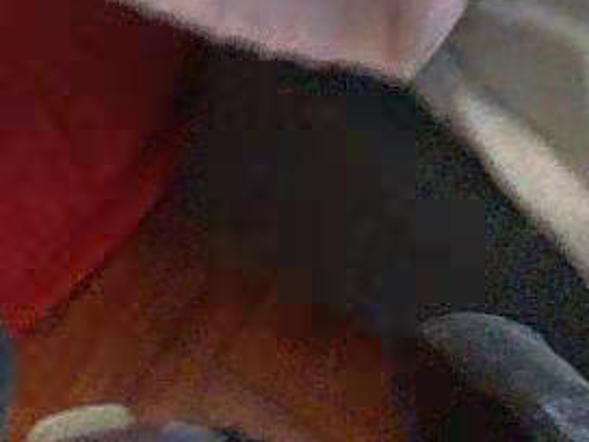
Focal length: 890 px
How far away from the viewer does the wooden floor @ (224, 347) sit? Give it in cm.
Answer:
~56.0 centimeters
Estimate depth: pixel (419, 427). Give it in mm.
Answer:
~100 millimeters
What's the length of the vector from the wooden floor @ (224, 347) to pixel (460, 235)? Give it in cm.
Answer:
~21.6 centimeters
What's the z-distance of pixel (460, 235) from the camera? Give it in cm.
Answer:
~39.3 centimeters
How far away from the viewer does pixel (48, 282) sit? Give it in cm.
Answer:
~49.6 centimeters
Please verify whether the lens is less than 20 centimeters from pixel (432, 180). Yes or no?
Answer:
No
